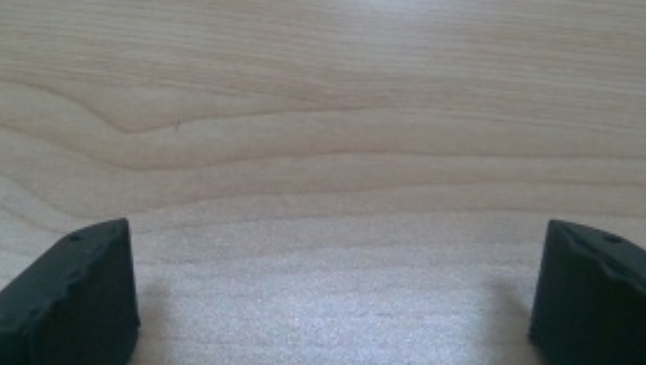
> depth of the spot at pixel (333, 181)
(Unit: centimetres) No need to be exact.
~12 centimeters
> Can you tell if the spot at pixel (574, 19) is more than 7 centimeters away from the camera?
yes
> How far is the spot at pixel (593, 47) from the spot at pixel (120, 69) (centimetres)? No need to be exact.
~13 centimeters
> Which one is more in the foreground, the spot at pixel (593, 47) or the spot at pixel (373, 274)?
the spot at pixel (373, 274)
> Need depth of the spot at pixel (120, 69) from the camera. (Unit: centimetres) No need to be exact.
~14 centimeters
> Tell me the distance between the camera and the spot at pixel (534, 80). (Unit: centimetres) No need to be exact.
~14 centimeters
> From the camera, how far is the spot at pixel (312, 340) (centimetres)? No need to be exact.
~10 centimeters
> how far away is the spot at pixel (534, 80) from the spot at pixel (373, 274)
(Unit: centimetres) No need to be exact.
~7 centimeters
